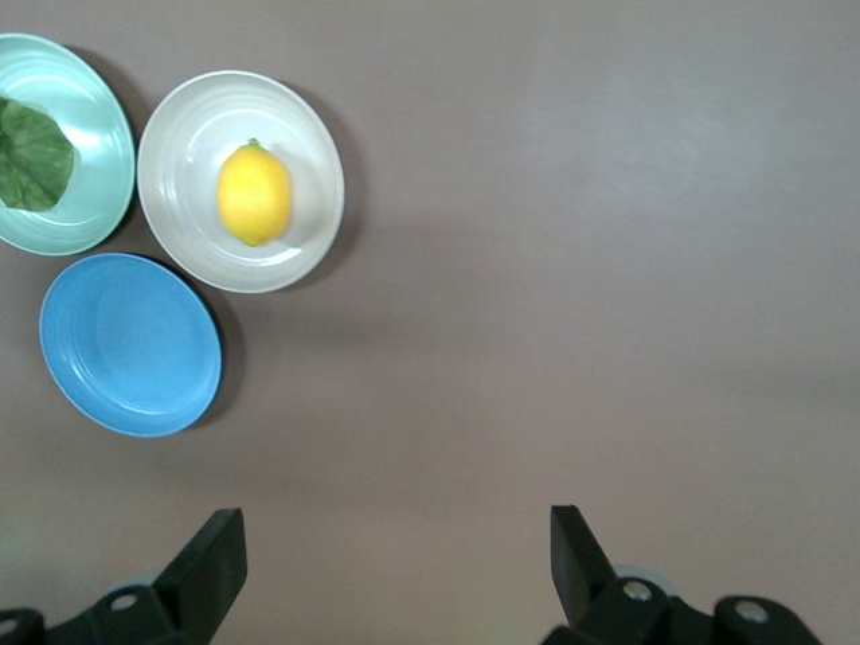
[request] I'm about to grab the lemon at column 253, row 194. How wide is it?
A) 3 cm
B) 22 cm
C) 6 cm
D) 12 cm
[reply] C)
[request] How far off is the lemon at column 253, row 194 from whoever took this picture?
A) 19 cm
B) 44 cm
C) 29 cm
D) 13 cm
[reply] B)
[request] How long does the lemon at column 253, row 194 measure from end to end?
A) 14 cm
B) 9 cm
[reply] B)
